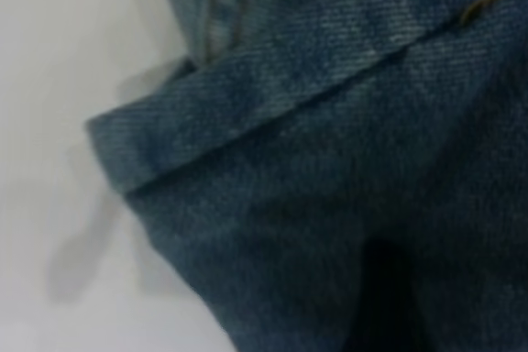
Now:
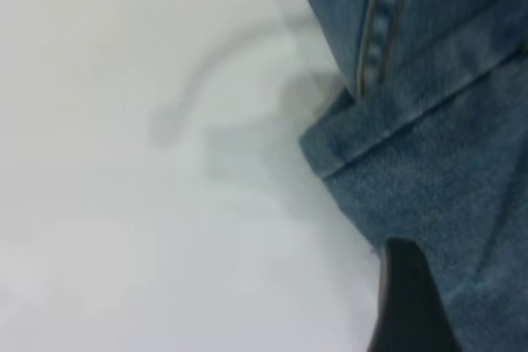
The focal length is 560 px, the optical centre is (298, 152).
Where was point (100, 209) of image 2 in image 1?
out of view
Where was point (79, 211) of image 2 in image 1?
out of view
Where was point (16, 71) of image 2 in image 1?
out of view
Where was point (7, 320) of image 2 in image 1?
out of view
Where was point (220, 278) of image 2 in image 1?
out of view
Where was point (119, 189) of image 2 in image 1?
out of view
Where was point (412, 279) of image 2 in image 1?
on the gripper
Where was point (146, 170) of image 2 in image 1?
out of view
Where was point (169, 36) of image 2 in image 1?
out of view
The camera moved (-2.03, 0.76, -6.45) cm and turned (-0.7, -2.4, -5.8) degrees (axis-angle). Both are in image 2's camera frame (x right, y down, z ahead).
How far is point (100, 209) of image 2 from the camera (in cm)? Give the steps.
Match in image 1: out of view, so can't triangulate
Estimated depth ~ 20.3 cm
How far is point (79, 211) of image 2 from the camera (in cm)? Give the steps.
Match in image 1: out of view, so can't triangulate
Estimated depth ~ 20.3 cm
